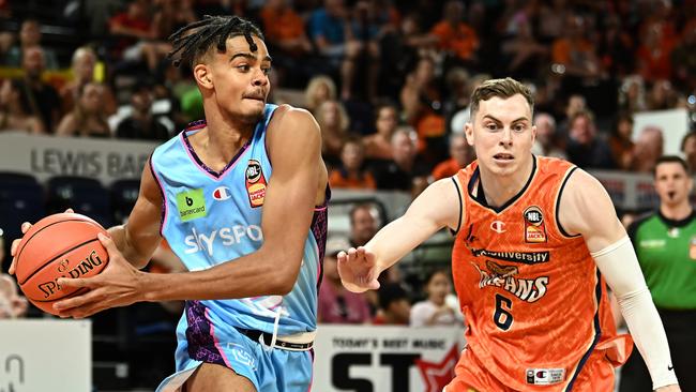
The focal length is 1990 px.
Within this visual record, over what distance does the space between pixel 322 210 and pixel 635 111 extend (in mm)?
18121

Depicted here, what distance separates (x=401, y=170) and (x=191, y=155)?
11092 mm

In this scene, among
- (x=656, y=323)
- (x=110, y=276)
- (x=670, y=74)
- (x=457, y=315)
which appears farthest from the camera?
(x=670, y=74)

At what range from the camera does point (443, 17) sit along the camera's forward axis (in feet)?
88.6

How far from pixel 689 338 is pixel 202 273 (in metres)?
7.07

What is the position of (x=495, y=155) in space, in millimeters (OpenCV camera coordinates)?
(581, -159, 7867)

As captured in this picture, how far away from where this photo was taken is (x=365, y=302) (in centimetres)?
1502

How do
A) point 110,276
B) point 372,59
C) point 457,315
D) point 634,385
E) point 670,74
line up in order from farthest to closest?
point 670,74 → point 372,59 → point 457,315 → point 634,385 → point 110,276

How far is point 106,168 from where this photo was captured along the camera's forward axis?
16272 mm

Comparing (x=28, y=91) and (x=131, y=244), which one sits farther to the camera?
(x=28, y=91)

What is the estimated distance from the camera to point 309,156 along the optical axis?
6.82 m

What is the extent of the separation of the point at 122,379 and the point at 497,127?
5904 mm

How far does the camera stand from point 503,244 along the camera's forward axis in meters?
7.92

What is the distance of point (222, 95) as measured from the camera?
7.14m

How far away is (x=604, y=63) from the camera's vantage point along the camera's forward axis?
28909mm

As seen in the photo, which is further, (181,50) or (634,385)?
(634,385)

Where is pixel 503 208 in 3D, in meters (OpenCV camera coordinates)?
(0.62, 0.05, 7.96)

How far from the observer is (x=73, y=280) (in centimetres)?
612

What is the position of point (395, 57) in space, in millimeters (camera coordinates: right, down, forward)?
(572, -1664, 23912)

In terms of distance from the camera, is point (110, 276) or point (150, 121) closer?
point (110, 276)

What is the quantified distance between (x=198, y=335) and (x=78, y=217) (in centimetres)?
64

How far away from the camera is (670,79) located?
28.4 metres

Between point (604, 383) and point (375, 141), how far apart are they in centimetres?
1137
